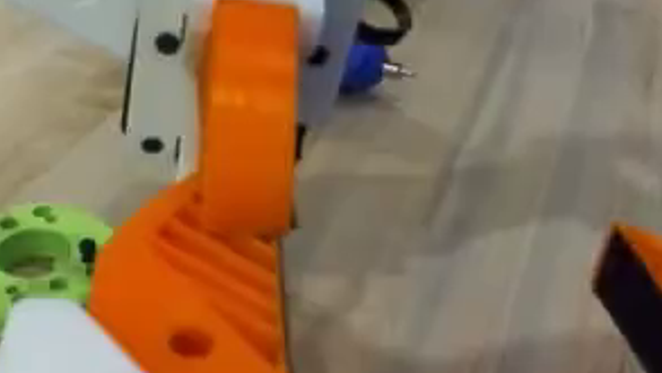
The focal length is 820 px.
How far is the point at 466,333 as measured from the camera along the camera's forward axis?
417 millimetres

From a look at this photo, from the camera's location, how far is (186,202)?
0.18 m

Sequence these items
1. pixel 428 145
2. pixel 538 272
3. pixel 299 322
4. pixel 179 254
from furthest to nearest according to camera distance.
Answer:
pixel 428 145 > pixel 538 272 > pixel 299 322 > pixel 179 254

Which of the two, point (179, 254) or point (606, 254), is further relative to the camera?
point (606, 254)

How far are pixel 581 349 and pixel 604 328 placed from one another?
0.02 metres

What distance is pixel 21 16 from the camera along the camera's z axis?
673mm

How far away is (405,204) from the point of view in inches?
19.80

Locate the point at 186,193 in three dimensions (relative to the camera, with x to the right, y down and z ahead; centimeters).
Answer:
(-3.3, 0.2, 18.5)

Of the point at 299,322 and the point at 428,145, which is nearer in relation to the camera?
the point at 299,322

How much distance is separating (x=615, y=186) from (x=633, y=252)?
0.37 metres

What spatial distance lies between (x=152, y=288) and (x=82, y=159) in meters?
0.37

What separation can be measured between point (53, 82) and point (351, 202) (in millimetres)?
246

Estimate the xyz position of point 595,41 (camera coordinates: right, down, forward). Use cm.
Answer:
(21.7, -12.0, 72.5)

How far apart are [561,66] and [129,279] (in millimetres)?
572

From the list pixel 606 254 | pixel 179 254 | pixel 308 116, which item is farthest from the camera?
pixel 308 116

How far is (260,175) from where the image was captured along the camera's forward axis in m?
0.18

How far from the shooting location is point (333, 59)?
0.860 feet

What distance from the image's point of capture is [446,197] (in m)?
0.51

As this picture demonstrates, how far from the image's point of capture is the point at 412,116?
59.0cm

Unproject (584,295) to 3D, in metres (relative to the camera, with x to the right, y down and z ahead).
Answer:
(0.131, 0.057, 0.452)

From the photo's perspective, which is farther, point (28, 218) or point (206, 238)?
point (28, 218)

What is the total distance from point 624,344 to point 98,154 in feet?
1.05

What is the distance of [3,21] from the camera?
26.07 inches
